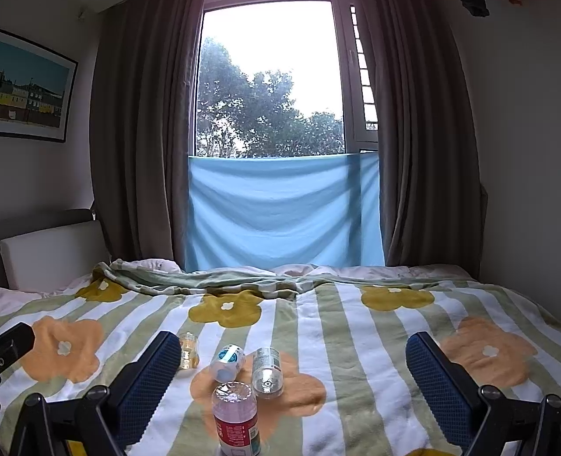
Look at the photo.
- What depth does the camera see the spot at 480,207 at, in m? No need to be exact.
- About 1.19 meters
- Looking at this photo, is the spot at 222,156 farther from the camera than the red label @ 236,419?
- Yes
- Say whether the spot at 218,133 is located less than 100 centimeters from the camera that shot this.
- No
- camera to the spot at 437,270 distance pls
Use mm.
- About 1084 millimeters
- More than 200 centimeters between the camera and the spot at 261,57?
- No
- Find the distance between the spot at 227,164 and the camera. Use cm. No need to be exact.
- About 140 centimeters
